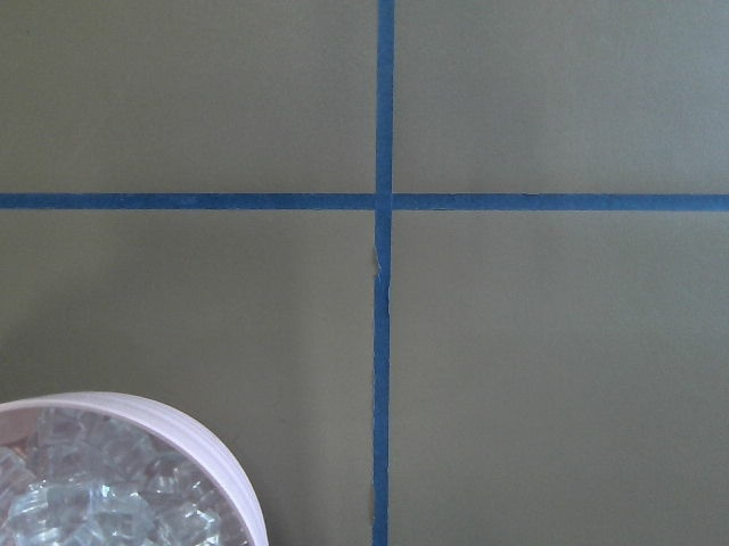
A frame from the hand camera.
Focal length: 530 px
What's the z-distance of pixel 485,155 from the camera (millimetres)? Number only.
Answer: 322
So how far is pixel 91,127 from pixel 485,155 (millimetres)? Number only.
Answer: 244
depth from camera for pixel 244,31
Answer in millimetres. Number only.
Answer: 320
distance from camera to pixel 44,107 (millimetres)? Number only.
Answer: 326
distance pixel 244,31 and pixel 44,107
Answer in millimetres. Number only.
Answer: 133
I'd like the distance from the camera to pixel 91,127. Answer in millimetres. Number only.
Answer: 326
